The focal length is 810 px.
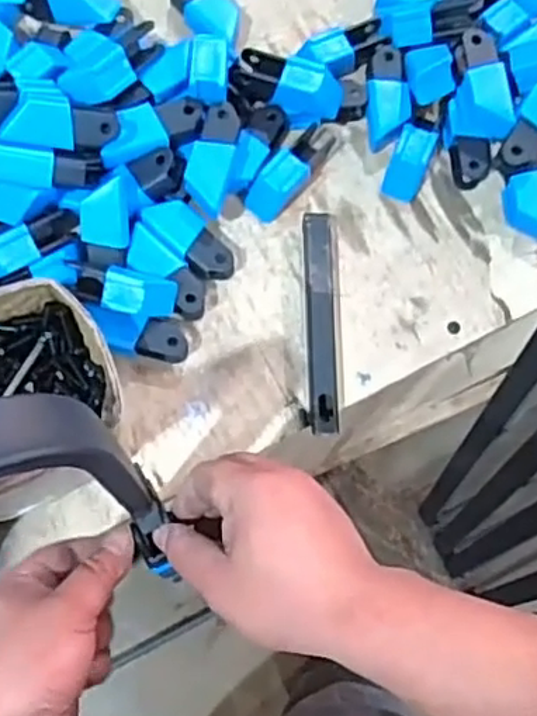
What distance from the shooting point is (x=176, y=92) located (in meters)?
0.656

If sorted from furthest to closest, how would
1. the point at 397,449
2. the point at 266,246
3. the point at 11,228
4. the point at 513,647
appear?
1. the point at 397,449
2. the point at 266,246
3. the point at 11,228
4. the point at 513,647

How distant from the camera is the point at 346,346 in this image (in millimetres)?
656

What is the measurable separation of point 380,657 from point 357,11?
596 millimetres

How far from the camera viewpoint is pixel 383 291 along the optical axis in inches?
26.41

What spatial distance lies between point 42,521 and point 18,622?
0.666 feet

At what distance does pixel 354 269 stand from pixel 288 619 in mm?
351

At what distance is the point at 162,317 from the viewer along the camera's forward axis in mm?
639

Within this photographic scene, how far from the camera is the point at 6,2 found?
0.674m

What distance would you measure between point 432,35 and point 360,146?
0.109 meters

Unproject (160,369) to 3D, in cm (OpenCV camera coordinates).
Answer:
(-8.6, 0.9, 64.2)

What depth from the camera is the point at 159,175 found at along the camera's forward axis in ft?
2.113

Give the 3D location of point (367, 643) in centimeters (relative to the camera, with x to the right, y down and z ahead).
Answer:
(4.7, 13.5, 38.3)

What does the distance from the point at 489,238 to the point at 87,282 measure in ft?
1.100

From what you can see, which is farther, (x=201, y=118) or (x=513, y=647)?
(x=201, y=118)

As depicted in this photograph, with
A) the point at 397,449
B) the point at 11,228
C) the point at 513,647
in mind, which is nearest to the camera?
the point at 513,647

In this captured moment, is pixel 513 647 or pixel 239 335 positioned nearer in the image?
pixel 513 647

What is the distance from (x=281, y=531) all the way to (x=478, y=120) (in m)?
0.426

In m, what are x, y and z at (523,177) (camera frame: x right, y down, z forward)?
(0.209, -0.148, 0.687)

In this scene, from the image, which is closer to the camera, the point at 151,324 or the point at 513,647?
the point at 513,647

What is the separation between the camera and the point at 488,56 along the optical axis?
68.9 centimetres

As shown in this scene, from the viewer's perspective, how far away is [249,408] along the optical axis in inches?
25.06

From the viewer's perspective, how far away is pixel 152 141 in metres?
0.638
